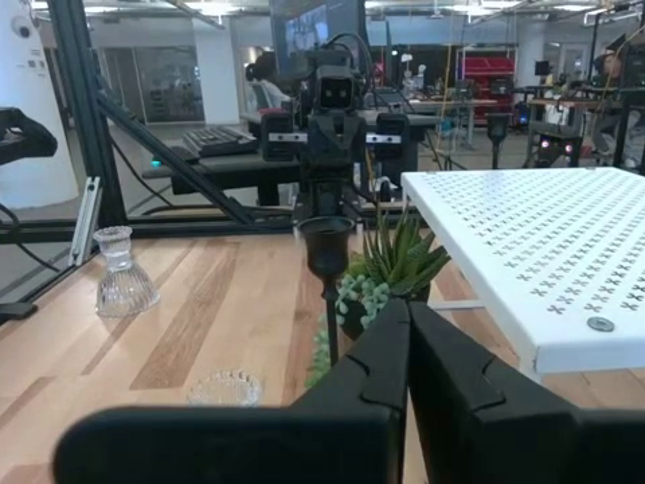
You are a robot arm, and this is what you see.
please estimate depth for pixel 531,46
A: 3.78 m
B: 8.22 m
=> A
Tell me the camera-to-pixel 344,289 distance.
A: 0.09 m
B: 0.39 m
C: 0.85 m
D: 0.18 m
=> B
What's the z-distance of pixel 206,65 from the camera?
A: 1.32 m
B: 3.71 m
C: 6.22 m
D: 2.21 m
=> B
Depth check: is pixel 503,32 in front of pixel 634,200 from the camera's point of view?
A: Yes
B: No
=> B
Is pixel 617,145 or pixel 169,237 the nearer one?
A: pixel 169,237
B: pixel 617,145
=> A
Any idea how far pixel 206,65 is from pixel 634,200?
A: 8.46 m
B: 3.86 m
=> B
